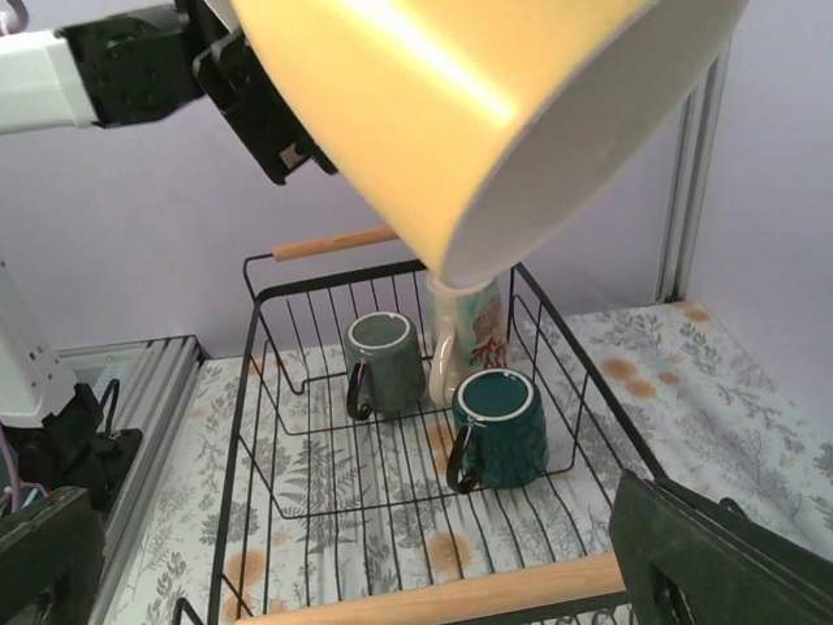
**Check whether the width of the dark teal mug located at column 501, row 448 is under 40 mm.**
no

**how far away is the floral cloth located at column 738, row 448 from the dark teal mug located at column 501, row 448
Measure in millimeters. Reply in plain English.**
That's roughly 256 mm.

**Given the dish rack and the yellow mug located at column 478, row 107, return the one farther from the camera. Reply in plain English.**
The dish rack is the more distant one.

